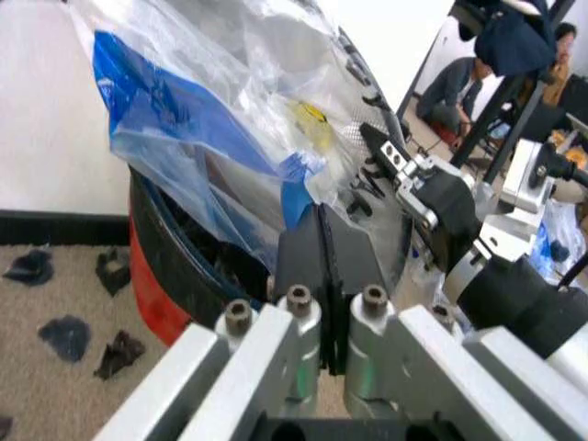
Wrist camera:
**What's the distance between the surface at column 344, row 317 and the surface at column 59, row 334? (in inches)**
19.0 in

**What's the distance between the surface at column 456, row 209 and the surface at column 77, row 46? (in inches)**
17.5 in

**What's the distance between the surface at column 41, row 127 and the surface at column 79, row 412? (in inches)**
11.3 in

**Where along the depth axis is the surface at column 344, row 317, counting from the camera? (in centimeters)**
9.7 cm

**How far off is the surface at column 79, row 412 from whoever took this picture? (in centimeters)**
38.2 cm

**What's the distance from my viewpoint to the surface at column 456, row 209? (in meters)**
0.222 m

